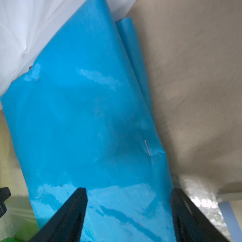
**Question:** how far to the blue raincoat at [84, 125] from the fingertips
Give it in centimeters.
**Answer:** 7

